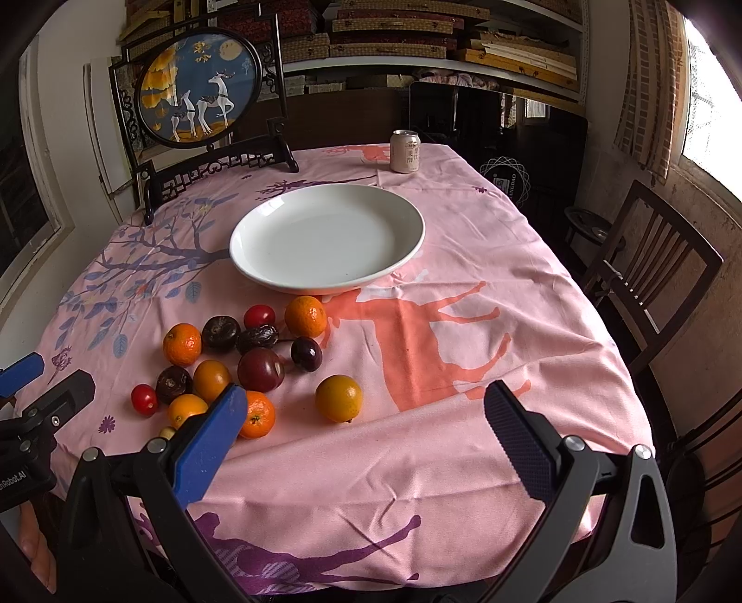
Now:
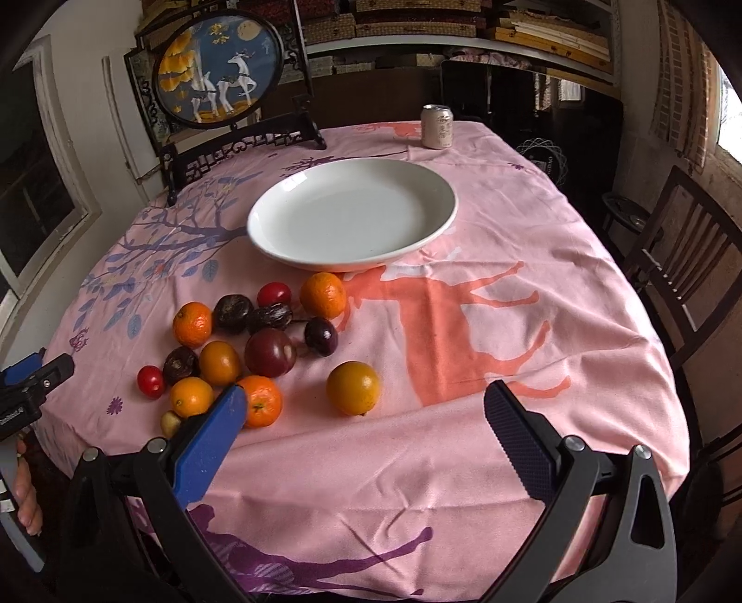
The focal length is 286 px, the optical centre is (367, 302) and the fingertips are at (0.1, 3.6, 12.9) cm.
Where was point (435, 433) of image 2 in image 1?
[413, 433]
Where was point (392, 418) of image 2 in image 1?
[375, 422]
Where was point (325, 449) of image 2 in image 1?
[318, 453]
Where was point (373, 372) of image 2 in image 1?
[355, 384]
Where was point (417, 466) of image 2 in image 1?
[400, 463]
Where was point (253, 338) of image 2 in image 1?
[245, 357]
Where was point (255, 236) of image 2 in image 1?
[238, 259]
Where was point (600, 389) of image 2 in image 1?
[558, 390]
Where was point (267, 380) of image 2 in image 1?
[260, 394]
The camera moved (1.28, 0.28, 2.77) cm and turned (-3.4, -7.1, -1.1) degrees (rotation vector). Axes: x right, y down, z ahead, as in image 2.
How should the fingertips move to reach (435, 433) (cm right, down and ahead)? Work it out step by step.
Match in image 1: (413, 433)
Lens distortion: too large to triangulate
Depth ≈ 16.8 cm
Right of the camera ≈ 4.4 cm
Down from the camera ≈ 8.4 cm
Offset = (right, down, depth) − fingertips = (4.4, 8.4, 16.8) − (0.1, 3.6, 12.9) = (4.3, 4.8, 3.9) cm
Between the fingers? no
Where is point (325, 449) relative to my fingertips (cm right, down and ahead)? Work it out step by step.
Match in image 1: (318, 453)
Lens distortion: too large to triangulate
Depth ≈ 16.8 cm
Right of the camera ≈ -2.7 cm
Down from the camera ≈ 9.6 cm
Offset = (right, down, depth) − fingertips = (-2.7, 9.6, 16.8) − (0.1, 3.6, 12.9) = (-2.8, 6.0, 3.9) cm
Between the fingers? no
